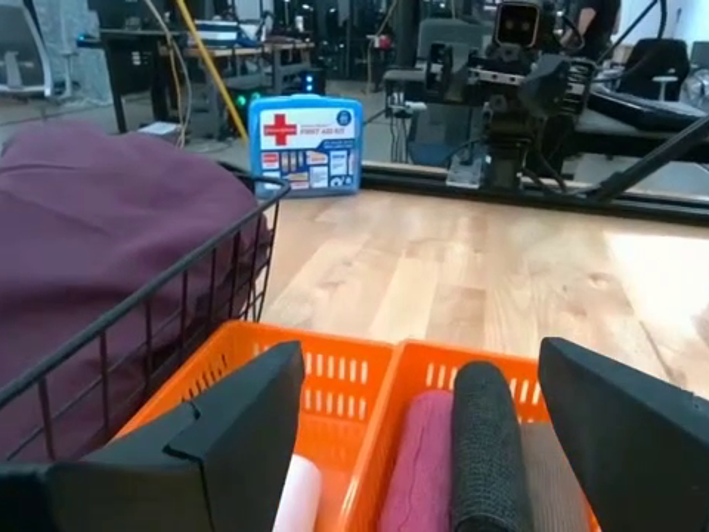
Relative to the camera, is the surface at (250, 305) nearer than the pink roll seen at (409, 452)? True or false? false
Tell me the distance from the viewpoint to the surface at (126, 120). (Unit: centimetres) 445.8 cm
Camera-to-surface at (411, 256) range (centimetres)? 53.9 cm
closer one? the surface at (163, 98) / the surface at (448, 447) the surface at (448, 447)
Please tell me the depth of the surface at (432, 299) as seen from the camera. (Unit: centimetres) 45.3 cm
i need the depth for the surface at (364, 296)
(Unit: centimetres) 45.7 cm
